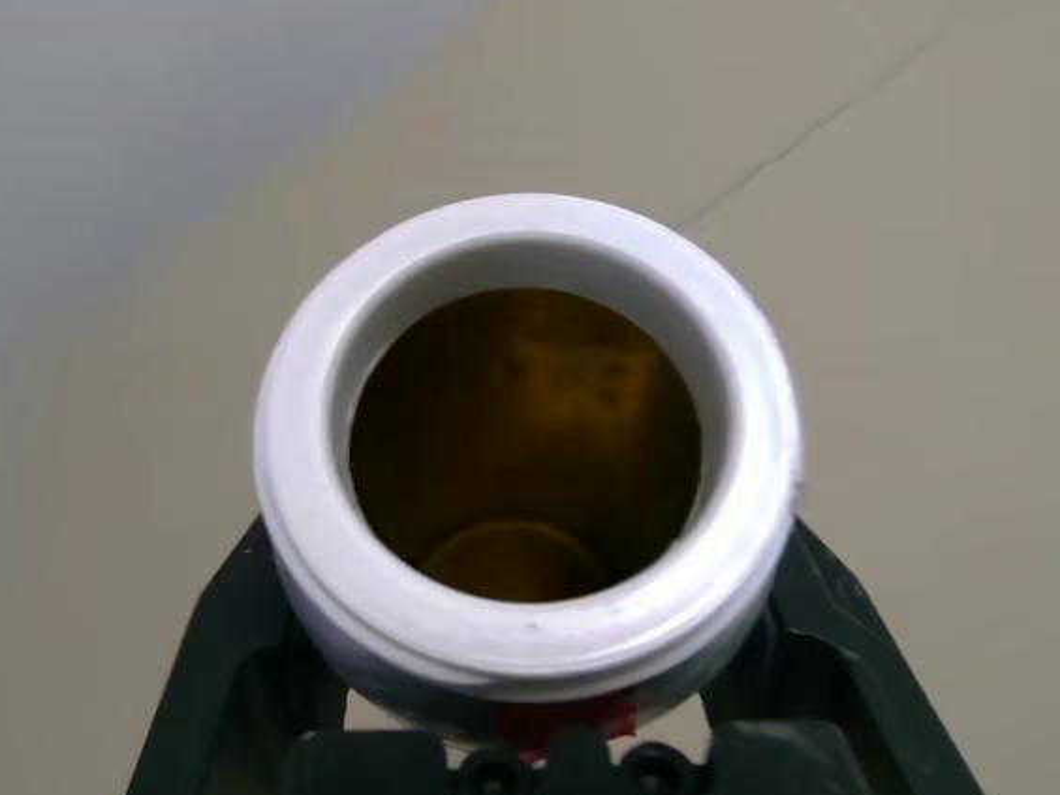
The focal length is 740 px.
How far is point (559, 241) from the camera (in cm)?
8.5
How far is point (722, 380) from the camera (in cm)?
7.8
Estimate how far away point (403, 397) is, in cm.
9.9
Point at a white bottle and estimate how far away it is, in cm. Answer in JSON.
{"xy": [591, 478], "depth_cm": 11.3}
